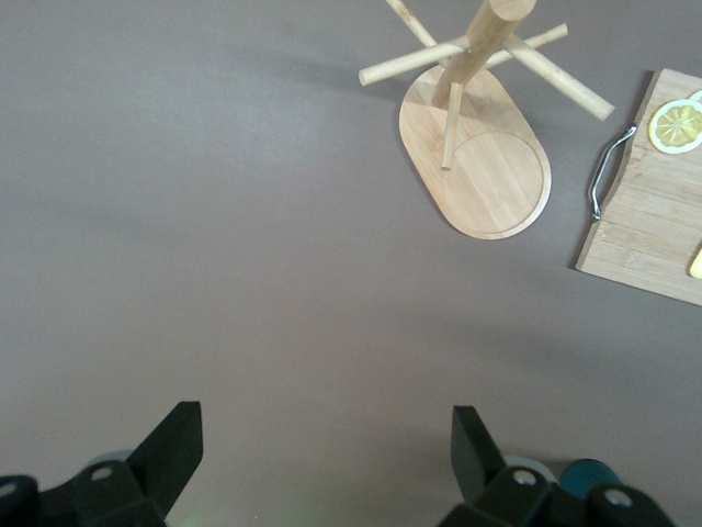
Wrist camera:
Q: Along the viewing direction, how far away is point (636, 42)?
[a] 77.5 centimeters
[b] 18.0 centimeters
[c] 29.3 centimeters
[d] 47.7 centimeters
A: [d] 47.7 centimeters
Q: Looking at this photo, what's the depth of point (99, 262)?
[a] 57.0 centimeters
[b] 26.1 centimeters
[c] 5.5 centimeters
[d] 12.0 centimeters
A: [a] 57.0 centimeters
Q: Which is the more faraway one, point (445, 161) or point (325, 228)?
[a] point (325, 228)
[b] point (445, 161)
A: [a] point (325, 228)
Q: Point (419, 369) from point (79, 415), distance?
[a] 110.2 centimeters
[b] 241.9 centimeters
[c] 22.9 centimeters
[d] 50.2 centimeters
A: [d] 50.2 centimeters
Q: Given 40 centimeters, is point (406, 344) nearer the camera than that?
[a] Yes
[b] No
A: [b] No
Q: Estimate the camera's range to point (419, 369).
[a] 172.1 centimeters
[b] 99.2 centimeters
[c] 57.2 centimeters
A: [c] 57.2 centimeters
Q: What's the z-distance of point (79, 415) from the camera?
[a] 40.0 centimeters
[b] 150.1 centimeters
[c] 96.6 centimeters
[d] 62.2 centimeters
A: [d] 62.2 centimeters
Q: How far is point (325, 228) away from point (636, 42)?
[a] 23.2 centimeters
[b] 134.0 centimeters
[c] 41.6 centimeters
[d] 74.7 centimeters
A: [c] 41.6 centimeters
